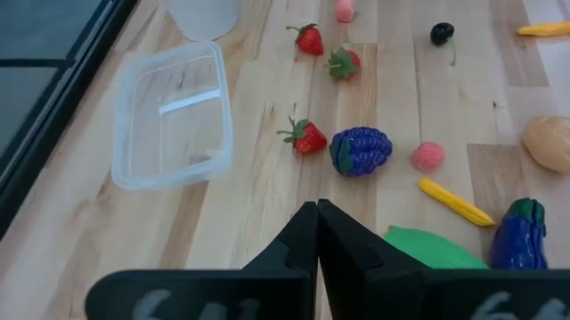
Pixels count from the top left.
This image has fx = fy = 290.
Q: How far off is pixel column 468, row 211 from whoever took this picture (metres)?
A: Approximately 0.252 m
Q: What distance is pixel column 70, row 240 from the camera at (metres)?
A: Approximately 0.304 m
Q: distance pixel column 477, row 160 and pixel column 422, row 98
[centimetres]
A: Approximately 8.8 cm
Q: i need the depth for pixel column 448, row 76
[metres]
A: Approximately 0.329 m
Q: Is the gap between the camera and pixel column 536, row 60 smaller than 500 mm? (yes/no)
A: Yes
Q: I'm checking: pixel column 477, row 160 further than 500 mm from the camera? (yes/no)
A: No
